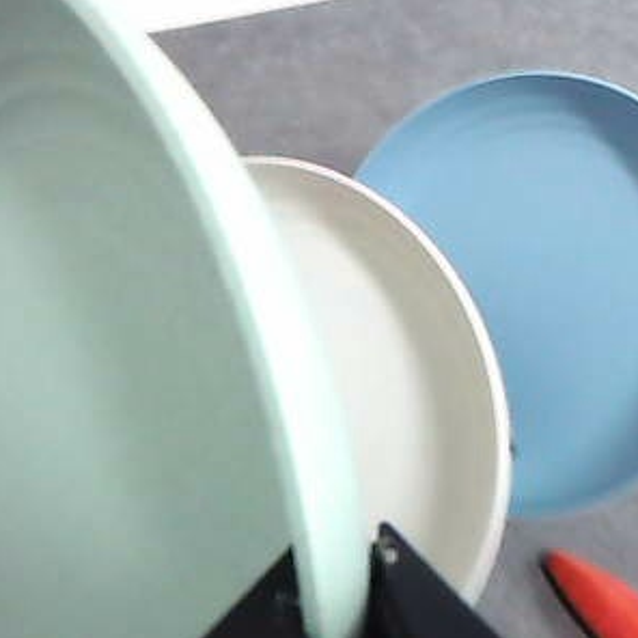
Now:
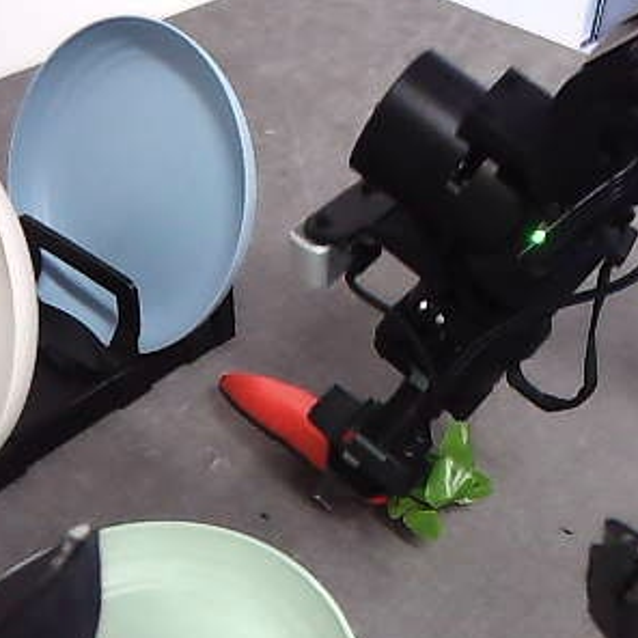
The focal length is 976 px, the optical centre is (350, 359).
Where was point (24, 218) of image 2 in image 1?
hidden
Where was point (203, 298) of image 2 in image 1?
[574, 471]
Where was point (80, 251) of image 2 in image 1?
hidden
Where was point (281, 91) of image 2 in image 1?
hidden
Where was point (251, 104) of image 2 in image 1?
hidden
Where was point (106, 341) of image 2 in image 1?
hidden
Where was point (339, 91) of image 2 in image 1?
out of view
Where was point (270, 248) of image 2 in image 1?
hidden
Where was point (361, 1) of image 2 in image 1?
out of view
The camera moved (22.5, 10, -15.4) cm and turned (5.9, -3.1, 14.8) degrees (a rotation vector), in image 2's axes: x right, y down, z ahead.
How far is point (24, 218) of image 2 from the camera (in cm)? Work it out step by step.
Match in image 1: hidden, so can't triangulate
Depth: about 59.6 cm
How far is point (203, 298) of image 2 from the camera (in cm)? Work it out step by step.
Match in image 1: (574, 471)
Lens distortion: small
With the camera's turn undone = (574, 471) rotated by (-5.9, 3.1, -14.8) degrees = (669, 506)
Disparity in x = 669 - 203 = 466 px
Pixels from centre = 669 - 350 = 319 px
Depth = (focal length * move right - pixels from centre * move ahead) / disparity = (976 * 22.5 - 319 * (-15.4)) / 466 = (21960 - (-4912.6)) / 466 = 26872.6 / 466 = 57.7 cm
